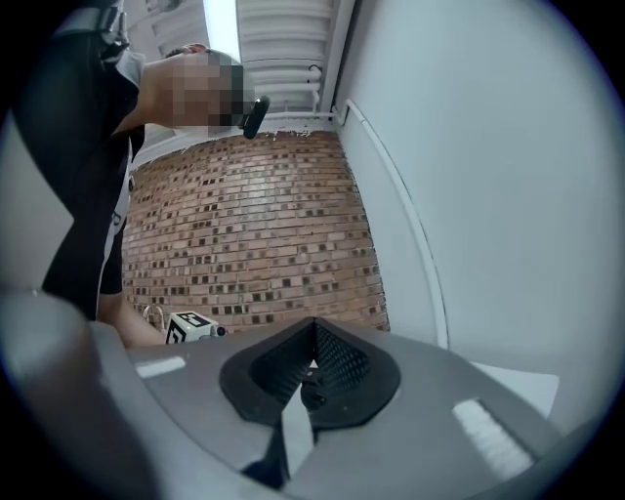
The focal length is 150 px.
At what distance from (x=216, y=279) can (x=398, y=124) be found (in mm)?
1235

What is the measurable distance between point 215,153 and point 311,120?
0.986m

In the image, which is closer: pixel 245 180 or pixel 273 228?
pixel 273 228

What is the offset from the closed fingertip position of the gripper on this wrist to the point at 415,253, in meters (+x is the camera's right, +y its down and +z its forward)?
(0.440, -0.022, 0.466)

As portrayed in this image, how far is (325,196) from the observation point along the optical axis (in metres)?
0.980

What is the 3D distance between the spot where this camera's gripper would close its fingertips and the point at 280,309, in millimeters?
724

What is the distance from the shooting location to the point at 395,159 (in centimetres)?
59.8

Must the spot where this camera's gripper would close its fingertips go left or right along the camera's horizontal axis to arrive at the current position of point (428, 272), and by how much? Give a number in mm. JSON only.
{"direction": "right", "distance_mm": 437}

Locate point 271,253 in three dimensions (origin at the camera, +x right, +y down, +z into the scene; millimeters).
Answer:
(-251, 41, 828)

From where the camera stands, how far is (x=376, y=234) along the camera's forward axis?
0.872 m

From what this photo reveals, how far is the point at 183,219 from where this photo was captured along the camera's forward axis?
816 mm

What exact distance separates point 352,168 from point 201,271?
1.270 meters

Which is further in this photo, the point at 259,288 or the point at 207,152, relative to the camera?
the point at 207,152

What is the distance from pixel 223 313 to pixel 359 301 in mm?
776

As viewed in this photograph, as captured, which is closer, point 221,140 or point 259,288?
point 259,288

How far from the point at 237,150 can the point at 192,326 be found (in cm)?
134.5

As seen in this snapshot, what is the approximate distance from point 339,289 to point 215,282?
0.713 metres

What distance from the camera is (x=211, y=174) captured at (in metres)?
0.941

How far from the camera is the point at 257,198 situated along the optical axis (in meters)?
0.918

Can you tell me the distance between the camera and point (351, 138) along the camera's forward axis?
0.988 metres

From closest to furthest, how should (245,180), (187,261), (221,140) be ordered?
(187,261)
(245,180)
(221,140)

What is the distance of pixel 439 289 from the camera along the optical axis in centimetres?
44.4

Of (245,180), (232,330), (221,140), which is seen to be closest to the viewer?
(232,330)

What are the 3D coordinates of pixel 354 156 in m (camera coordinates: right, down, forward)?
(0.292, -0.669, 0.989)

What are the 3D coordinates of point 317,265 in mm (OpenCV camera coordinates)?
(12, 108, 839)

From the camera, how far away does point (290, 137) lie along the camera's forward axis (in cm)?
113.6

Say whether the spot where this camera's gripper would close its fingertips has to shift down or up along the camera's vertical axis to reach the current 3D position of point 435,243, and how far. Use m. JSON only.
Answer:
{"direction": "up", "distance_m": 0.063}
